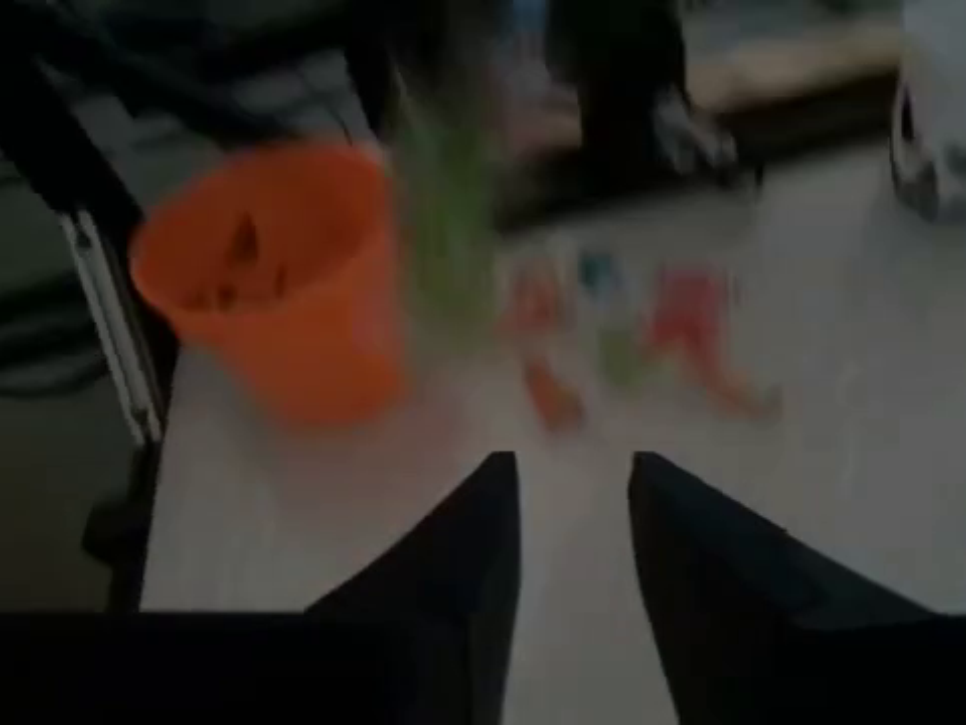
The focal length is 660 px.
For the next grasp on the orange bucket at [280, 272], shift left or shift right?
A) right
B) left

B

The orange bucket at [280, 272] — how far ahead of the fingertips along the approach axis?
A) 229 millimetres
B) 156 millimetres
C) 335 millimetres

C

